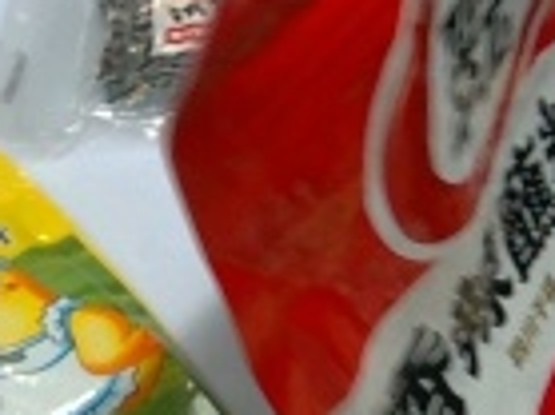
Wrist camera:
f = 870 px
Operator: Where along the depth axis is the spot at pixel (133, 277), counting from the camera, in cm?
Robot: ~30.3 cm.
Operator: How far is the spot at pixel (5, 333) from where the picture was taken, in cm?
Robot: ~25.4 cm.
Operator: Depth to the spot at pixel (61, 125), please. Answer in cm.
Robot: ~36.3 cm.
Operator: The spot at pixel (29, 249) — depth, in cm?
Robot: ~28.8 cm.
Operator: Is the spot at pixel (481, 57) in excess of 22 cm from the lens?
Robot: Nope.
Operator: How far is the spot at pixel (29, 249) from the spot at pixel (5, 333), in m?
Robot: ~0.042 m.
